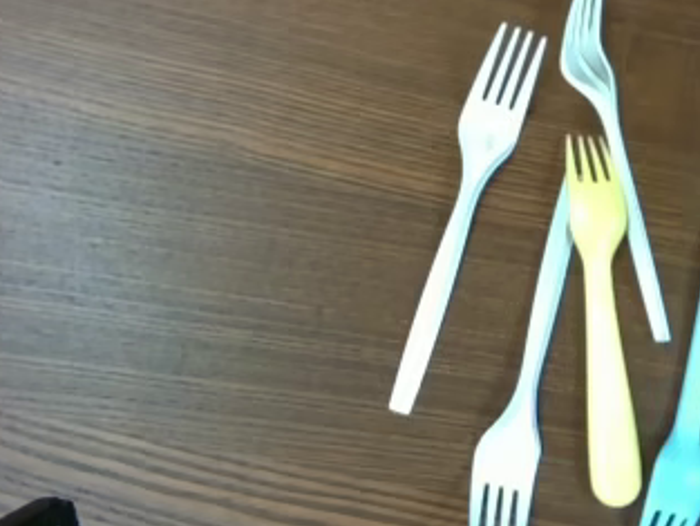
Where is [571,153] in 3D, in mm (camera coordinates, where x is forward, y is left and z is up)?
(311, -97, 48)

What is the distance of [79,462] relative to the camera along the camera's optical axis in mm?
300

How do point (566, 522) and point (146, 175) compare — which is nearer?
point (566, 522)

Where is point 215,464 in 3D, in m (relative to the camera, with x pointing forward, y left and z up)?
(0.298, 0.053, -0.081)

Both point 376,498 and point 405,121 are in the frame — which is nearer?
point 376,498

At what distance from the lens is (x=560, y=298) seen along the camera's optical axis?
30.3 cm

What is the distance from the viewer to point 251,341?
11.99 inches

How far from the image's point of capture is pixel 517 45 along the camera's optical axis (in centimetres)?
32.0

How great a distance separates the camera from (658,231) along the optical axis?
30.6 cm

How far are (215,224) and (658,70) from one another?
20.8 centimetres

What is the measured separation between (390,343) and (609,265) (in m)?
0.099

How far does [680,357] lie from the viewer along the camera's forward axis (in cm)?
29.7

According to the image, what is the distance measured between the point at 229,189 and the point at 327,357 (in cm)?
8.2

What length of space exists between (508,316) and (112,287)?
0.164 meters

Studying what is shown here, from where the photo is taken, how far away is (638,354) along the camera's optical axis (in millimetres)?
298

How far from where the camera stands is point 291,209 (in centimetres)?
31.2

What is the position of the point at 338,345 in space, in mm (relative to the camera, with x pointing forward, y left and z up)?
(303, 4, -34)

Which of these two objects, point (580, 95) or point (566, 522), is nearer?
point (566, 522)

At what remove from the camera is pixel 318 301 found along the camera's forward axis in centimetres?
30.6

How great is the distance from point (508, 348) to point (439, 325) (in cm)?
3.1

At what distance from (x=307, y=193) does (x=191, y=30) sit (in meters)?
0.089
